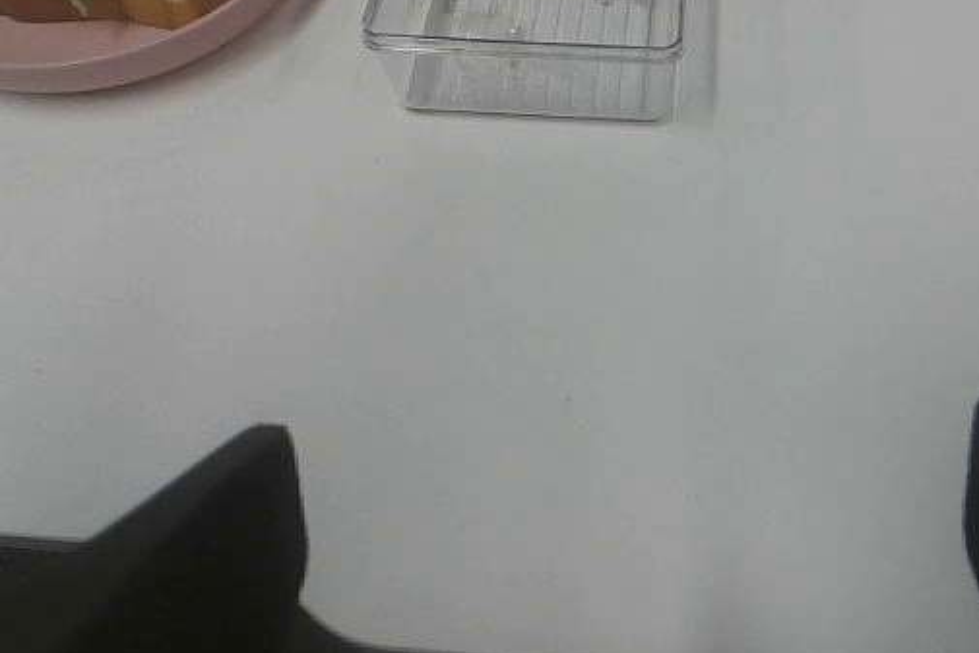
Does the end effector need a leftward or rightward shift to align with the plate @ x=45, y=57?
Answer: left
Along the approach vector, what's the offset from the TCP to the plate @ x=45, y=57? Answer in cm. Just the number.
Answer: 34.3
